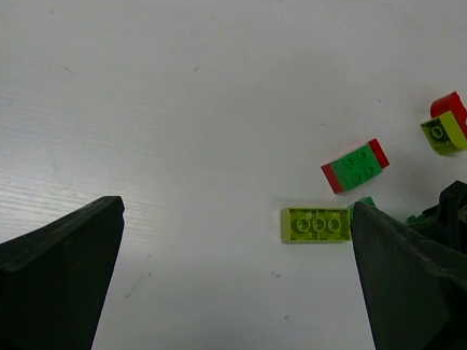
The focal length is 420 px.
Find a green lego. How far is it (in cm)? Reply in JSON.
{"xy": [302, 225], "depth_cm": 40.2}
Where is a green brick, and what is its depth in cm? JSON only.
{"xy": [353, 169], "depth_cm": 39.8}
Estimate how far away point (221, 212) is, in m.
0.393
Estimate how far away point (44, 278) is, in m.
0.096
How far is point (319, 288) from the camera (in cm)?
40.8
